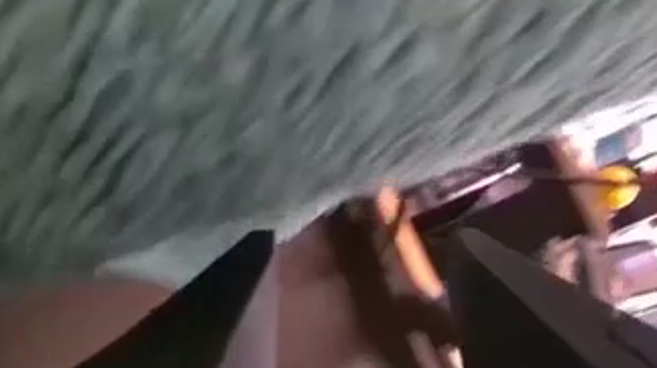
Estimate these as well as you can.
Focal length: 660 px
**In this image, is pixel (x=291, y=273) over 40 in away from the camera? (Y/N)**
N

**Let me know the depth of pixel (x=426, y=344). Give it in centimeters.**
52.4 cm

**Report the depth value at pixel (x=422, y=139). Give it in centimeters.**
9.5 cm

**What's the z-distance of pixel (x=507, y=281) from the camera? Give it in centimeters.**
8.5 cm

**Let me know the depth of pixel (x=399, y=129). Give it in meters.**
0.093 m

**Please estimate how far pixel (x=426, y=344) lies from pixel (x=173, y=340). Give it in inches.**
18.8 in

